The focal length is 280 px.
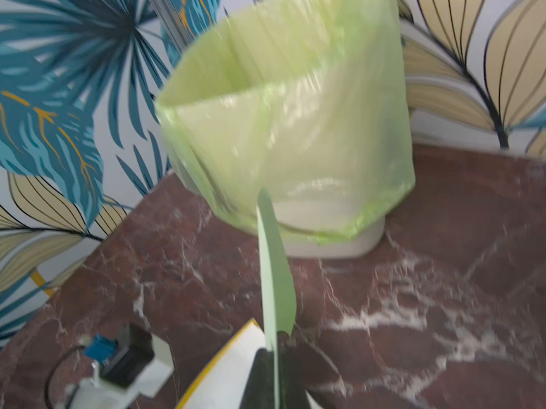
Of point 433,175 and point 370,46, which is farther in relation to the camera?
point 433,175

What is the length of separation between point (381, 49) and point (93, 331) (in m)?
0.565

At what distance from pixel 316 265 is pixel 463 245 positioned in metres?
0.187

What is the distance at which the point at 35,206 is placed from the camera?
1.851 feet

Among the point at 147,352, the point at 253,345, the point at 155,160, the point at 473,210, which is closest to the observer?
the point at 147,352

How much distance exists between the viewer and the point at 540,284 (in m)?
0.299

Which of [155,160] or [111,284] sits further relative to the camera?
[155,160]

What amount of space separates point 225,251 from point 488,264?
367mm

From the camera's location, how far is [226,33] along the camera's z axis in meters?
0.358

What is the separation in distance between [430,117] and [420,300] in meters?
0.292

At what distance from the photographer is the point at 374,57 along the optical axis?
0.189 meters

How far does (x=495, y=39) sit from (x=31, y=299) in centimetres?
92.3

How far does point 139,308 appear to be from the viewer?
47.2 centimetres

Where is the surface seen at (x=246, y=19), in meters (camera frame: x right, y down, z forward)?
(-0.034, -0.221, 0.355)

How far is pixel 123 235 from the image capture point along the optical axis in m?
0.608

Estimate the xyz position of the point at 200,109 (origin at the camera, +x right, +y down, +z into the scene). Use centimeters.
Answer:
(-5.8, -7.1, 22.4)

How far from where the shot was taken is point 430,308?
0.321 meters

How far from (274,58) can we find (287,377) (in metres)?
0.384

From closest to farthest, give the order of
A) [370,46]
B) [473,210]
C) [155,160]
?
1. [370,46]
2. [473,210]
3. [155,160]

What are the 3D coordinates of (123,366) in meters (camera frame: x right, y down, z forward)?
(-0.110, 0.112, 0.206)

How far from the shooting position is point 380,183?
0.233m

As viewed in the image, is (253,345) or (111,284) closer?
(253,345)

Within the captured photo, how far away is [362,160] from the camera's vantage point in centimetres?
21.9
